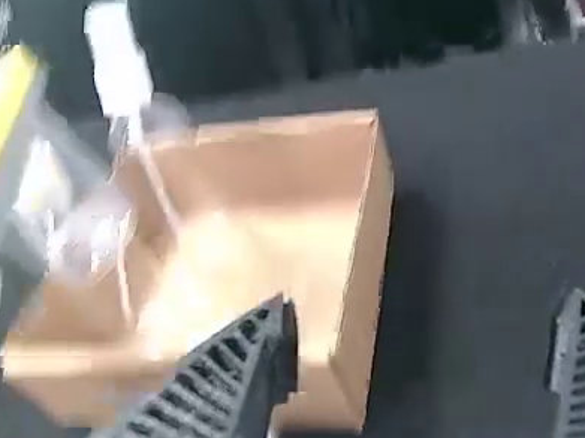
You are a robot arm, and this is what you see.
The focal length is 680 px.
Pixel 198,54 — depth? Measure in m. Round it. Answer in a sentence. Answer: Pixel 198,54 appears at a camera distance of 0.72 metres.
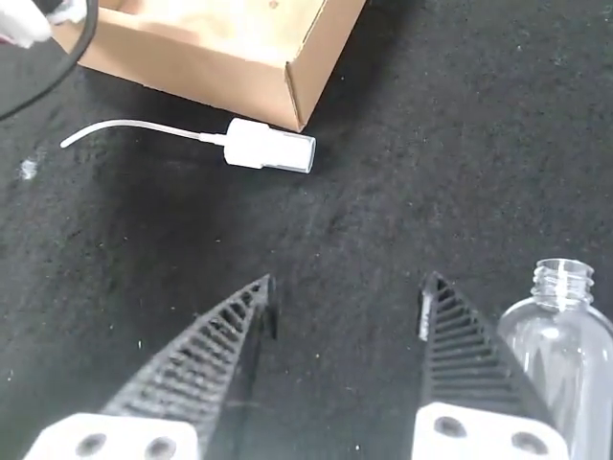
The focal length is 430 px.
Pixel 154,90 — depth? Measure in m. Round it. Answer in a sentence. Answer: Pixel 154,90 appears at a camera distance of 0.24 metres.
